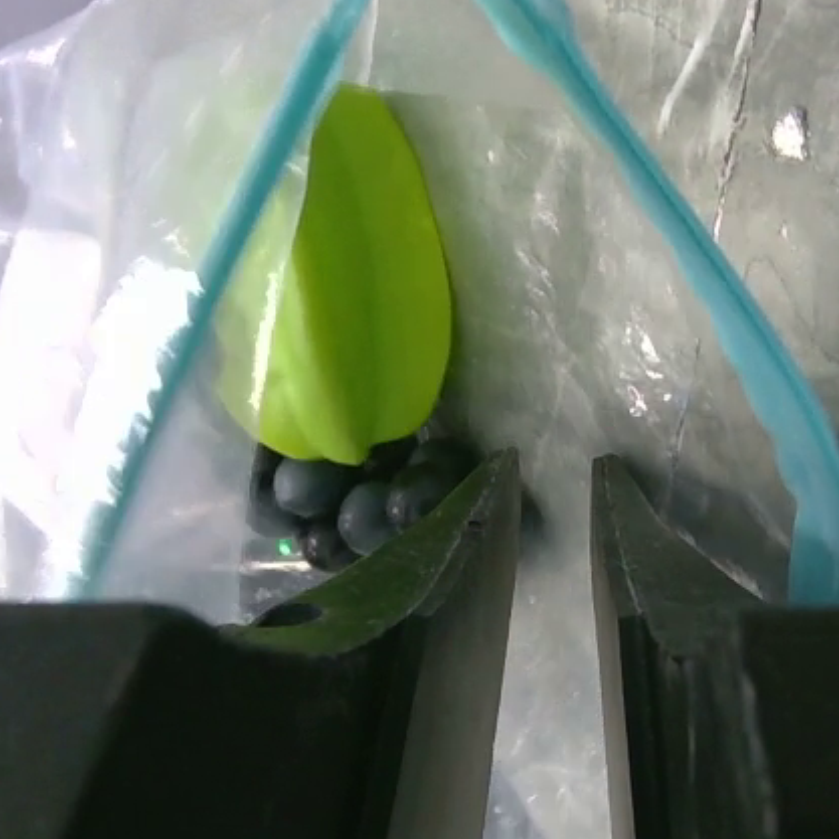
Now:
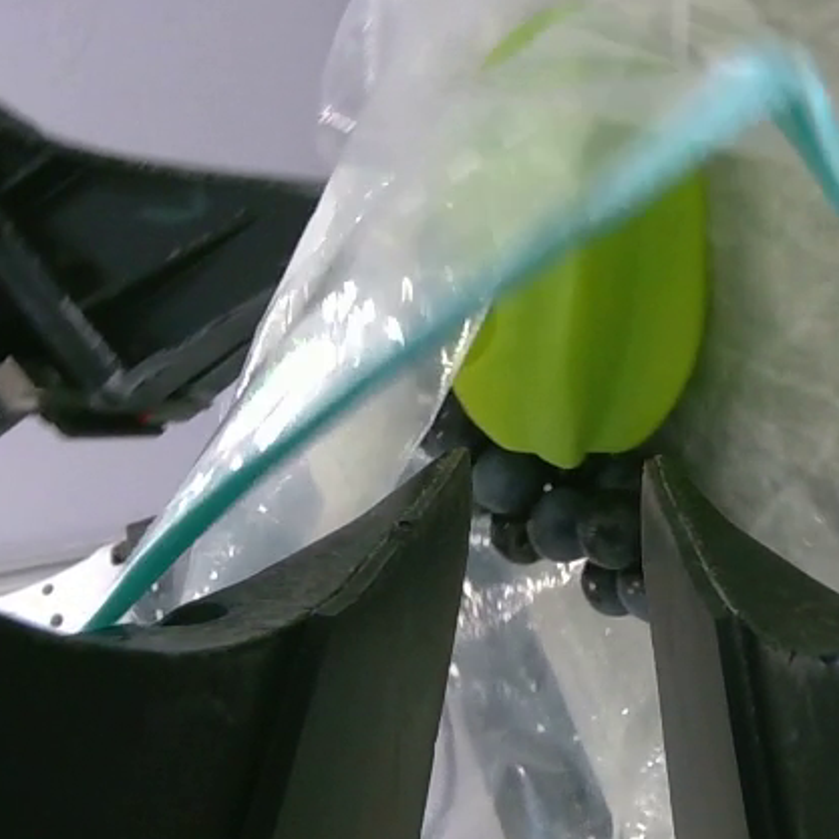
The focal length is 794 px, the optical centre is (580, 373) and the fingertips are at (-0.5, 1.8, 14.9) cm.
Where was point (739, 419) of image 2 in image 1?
[497, 380]
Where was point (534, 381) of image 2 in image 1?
[297, 385]
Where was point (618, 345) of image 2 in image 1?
[368, 334]
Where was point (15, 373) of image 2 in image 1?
out of view
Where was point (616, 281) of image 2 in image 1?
[348, 275]
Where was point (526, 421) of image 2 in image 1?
[304, 429]
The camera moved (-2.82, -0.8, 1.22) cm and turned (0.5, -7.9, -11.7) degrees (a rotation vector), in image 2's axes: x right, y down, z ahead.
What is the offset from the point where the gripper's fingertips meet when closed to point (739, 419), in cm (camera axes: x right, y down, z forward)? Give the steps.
Match in image 1: (497, 380)
Lens distortion: small
Without the rotation = (497, 380) rotated by (-0.5, 7.9, 11.7) degrees = (606, 381)
Parallax in x = 606 - 739 = -133 px
Pixels from centre = 606 - 580 = 26 px
Depth = (focal length * move right - pixels from centre * move ahead) / parallax = (794 * (-2.82) - 26 * 1.22) / (-133) = (-2239.08 - 31.72) / (-133) = -2270.8 / (-133) = 17.1 cm
Right of the camera = (x - centre x) * depth / focal length = (739 - 580) * 17.1 / 794 = 3.4 cm
Down from the camera = (y - centre y) * depth / focal length = (419 - 373) * 17.1 / 794 = 1.0 cm
Offset = (right, down, depth) - fingertips = (3.4, 1.0, 17.1) - (-0.5, 1.8, 14.9) = (3.9, -0.8, 2.2) cm
Between the fingers? no
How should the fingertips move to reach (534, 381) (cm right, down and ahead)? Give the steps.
Match in image 1: (297, 385)
Lens distortion: small
Without the rotation = (297, 385) rotated by (-0.5, 7.9, 11.7) degrees = (417, 347)
Parallax in x = 417 - 534 = -117 px
Pixels from centre = 417 - 580 = -163 px
Depth = (focal length * move right - pixels from centre * move ahead) / parallax = (794 * (-2.82) - (-163) * 1.22) / (-117) = (-2239.08 - (-198.86)) / (-117) = -2040.22 / (-117) = 17.4 cm
Right of the camera = (x - centre x) * depth / focal length = (534 - 580) * 17.4 / 794 = -1.0 cm
Down from the camera = (y - centre y) * depth / focal length = (381 - 373) * 17.4 / 794 = 0.2 cm
Offset = (right, down, depth) - fingertips = (-1.0, 0.2, 17.4) - (-0.5, 1.8, 14.9) = (-0.5, -1.6, 2.5) cm
Between the fingers? no
